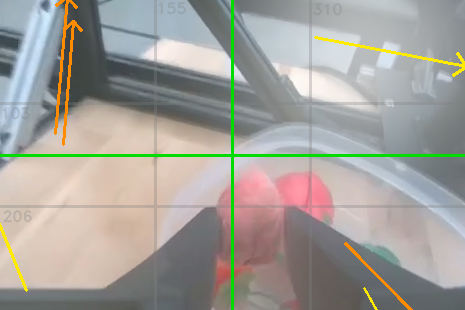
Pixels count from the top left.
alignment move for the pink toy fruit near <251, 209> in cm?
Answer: 0.2 cm to the left, then 0.6 cm up
